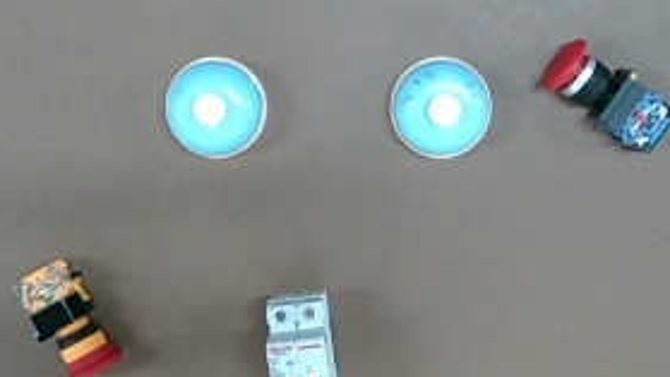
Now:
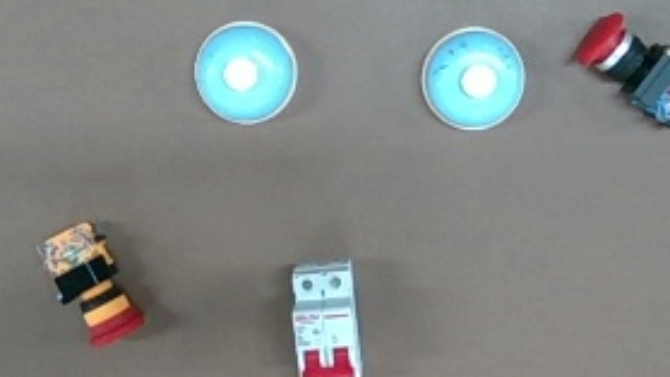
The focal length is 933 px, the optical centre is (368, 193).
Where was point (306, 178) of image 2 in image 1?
[278, 210]
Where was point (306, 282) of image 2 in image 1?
[279, 313]
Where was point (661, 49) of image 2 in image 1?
[625, 73]
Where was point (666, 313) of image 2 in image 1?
[640, 335]
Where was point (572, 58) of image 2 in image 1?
[538, 85]
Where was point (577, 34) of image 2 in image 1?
[542, 61]
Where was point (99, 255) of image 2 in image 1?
[75, 292]
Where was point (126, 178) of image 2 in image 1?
[100, 215]
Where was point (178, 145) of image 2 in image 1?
[151, 180]
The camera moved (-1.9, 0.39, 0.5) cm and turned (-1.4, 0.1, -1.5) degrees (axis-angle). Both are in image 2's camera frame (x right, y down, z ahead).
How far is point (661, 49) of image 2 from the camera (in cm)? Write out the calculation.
In image 1: (625, 73)
Lens distortion: small
Corrected for the turn = (625, 73) rotated by (1.4, -0.1, 1.5) degrees = (627, 57)
Disparity in x = 627 - 661 = -34 px
Pixels from centre = 627 - 368 = 259 px
Depth = (focal length * move right - pixels from centre * move ahead) / disparity = (933 * (-1.9) - 259 * 0.5) / (-34) = (-1772.7 - 129.5) / (-34) = -1902.2 / (-34) = 55.9 cm
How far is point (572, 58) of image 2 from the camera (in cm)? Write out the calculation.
In image 1: (538, 85)
Lens distortion: small
Corrected for the turn = (538, 85) rotated by (1.4, -0.1, 1.5) degrees = (540, 66)
Disparity in x = 540 - 572 = -32 px
Pixels from centre = 540 - 368 = 172 px
Depth = (focal length * move right - pixels from centre * move ahead) / disparity = (933 * (-1.9) - 172 * 0.5) / (-32) = (-1772.7 - 86) / (-32) = -1858.7 / (-32) = 58.1 cm
